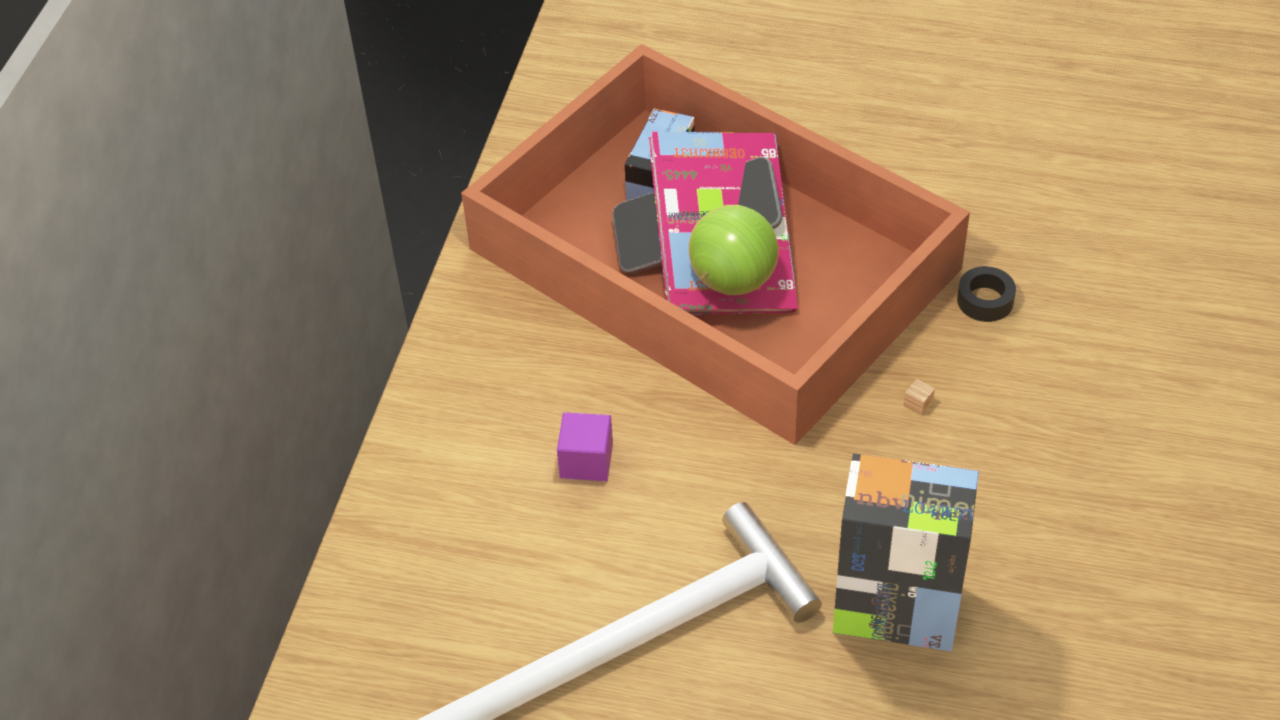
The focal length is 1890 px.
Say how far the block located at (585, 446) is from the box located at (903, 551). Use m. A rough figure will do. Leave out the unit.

0.3

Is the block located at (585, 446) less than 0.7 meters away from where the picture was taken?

No

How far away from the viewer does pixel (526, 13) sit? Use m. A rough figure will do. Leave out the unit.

3.5

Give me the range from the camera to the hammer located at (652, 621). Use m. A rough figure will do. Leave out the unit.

1.5

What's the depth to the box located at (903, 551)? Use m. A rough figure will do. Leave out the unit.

1.4

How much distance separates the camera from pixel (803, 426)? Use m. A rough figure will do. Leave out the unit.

1.6

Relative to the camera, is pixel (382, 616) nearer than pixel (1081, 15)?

Yes

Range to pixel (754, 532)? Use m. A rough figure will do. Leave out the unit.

1.5

